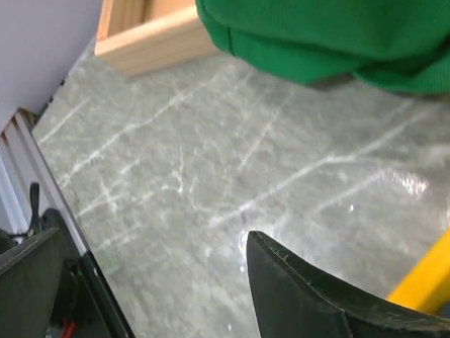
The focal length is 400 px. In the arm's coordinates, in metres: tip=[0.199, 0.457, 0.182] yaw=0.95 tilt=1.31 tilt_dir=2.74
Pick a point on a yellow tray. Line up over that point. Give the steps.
Yellow tray: pixel (447, 274)
Spot straight below the gripper: (313, 284)
Error right in the image ≈ 0.081 m
Error up in the image ≈ -0.008 m, ignoring height (the point only appears above the landing spot because of the viewpoint)
Image right, in the arm's axes = (cos(yaw), sin(yaw)) = (cos(0.95), sin(0.95)) = (0.582, 0.813)
Image up, in the arm's axes = (-sin(yaw), cos(yaw)) = (-0.813, 0.582)
Move = error right * image right + error up * image up = 0.081 * (0.582, 0.813) + (-0.008) * (-0.813, 0.582) = (0.054, 0.061) m
Goal = tip + move = (0.199, 0.457) + (0.054, 0.061) = (0.253, 0.518) m
Length of the move = sqrt(0.054^2 + 0.061^2) = 0.081 m
Lined up already (within 0.02 m)? 0.081 >= 0.02, so no
